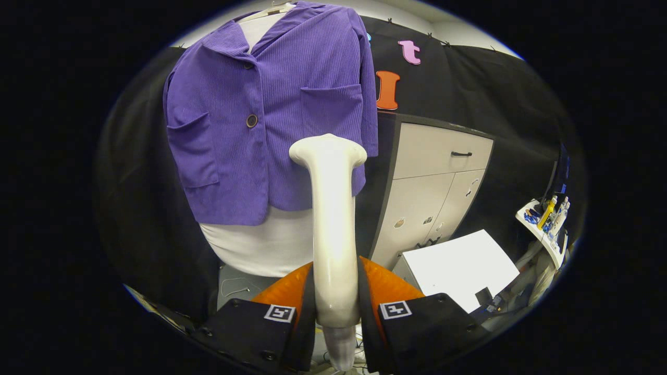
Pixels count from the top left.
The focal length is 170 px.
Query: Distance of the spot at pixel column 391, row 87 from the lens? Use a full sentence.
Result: The z-distance from the camera to the spot at pixel column 391, row 87 is 82.2 cm.
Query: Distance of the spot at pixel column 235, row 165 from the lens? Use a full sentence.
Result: The z-distance from the camera to the spot at pixel column 235, row 165 is 24.2 cm.
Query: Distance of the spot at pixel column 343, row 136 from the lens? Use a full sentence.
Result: The z-distance from the camera to the spot at pixel column 343, row 136 is 27.7 cm.
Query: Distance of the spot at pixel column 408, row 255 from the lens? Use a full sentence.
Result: The z-distance from the camera to the spot at pixel column 408, row 255 is 56.1 cm.
